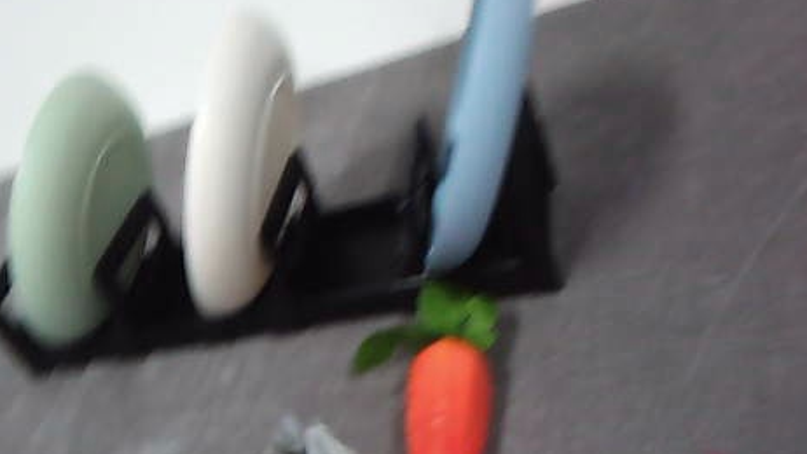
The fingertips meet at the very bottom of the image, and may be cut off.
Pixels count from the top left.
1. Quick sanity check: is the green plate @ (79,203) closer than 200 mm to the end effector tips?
Nope.
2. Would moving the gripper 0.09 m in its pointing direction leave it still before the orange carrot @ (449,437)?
Yep.
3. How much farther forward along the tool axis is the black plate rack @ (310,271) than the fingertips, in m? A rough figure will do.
0.40 m.
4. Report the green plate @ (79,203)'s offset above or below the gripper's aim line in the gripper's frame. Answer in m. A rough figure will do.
0.05 m down.
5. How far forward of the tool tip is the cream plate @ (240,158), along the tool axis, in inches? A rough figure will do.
12 in.
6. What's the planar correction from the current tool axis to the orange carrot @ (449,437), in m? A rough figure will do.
0.07 m right / 0.12 m down.
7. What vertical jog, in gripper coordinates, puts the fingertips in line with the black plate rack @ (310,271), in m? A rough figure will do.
0.11 m down.
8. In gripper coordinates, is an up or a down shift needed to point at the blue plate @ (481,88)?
Up.
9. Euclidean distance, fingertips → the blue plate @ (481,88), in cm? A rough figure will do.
28 cm.
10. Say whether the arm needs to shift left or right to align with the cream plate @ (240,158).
Left.
